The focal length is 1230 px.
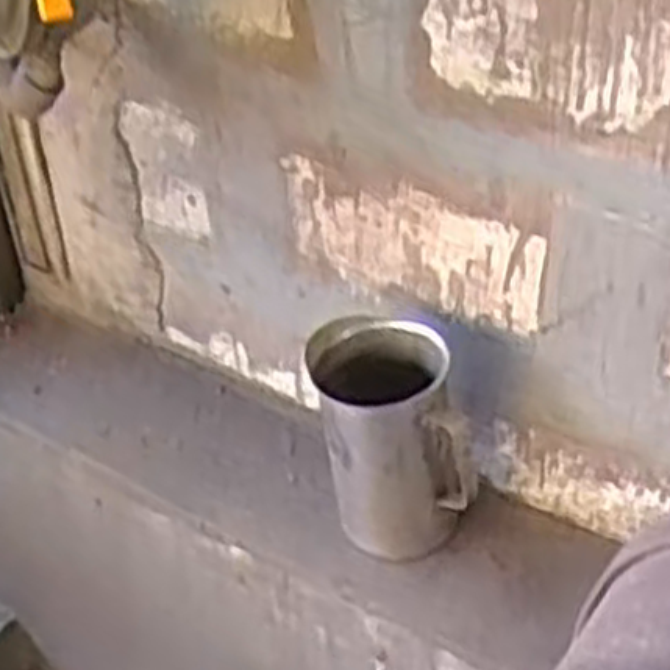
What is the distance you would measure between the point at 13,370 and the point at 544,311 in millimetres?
720

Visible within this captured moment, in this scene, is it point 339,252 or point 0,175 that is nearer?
point 339,252

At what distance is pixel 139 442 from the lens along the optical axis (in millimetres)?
1387

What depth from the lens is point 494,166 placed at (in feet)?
3.55

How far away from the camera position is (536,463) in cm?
119.8

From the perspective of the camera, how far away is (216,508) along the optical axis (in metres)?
1.31

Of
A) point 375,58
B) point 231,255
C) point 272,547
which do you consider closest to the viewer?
point 375,58

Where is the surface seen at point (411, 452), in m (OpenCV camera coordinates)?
(0.070, 0.107, 1.120)

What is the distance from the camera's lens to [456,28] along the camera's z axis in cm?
103.9

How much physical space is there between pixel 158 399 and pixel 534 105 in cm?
62.9

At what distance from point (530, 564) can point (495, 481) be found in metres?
0.11

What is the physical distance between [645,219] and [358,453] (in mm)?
330

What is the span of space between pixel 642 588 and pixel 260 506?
867 mm

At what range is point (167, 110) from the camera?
52.52 inches

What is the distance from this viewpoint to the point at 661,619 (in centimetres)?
43.4

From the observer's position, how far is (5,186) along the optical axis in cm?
152.6

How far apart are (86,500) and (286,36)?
1.948 ft

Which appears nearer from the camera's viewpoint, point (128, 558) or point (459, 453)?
point (459, 453)

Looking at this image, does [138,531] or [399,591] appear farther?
[138,531]

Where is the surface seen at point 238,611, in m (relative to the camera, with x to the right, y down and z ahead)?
(-0.107, 0.304, 1.339)

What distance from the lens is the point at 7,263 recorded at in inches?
62.99

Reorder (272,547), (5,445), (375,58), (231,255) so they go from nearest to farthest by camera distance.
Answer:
(375,58) → (272,547) → (231,255) → (5,445)

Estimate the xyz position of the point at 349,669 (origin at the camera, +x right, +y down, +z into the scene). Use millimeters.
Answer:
(14, 342, 1236)
